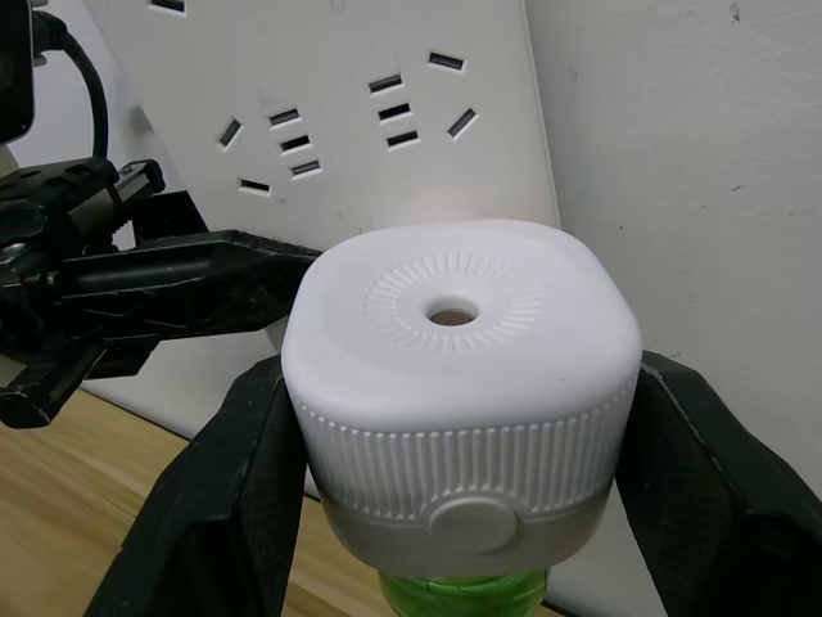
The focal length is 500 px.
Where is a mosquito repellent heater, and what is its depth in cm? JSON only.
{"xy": [460, 387], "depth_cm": 6.7}
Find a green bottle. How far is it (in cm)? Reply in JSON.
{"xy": [463, 597], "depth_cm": 9.3}
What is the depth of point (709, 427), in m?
0.067
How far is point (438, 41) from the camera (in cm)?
9.7
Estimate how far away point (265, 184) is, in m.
0.119
